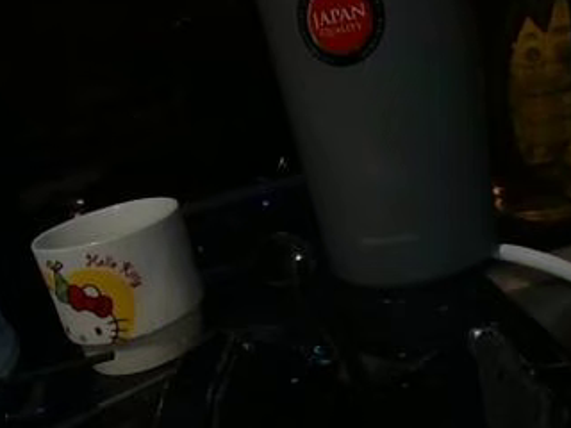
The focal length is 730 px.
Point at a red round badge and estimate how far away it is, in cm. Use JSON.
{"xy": [338, 9], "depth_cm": 38.9}
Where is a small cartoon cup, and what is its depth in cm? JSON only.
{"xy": [116, 264], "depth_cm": 39.1}
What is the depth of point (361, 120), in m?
0.412
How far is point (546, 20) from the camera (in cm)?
45.0
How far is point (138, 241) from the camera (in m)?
0.395
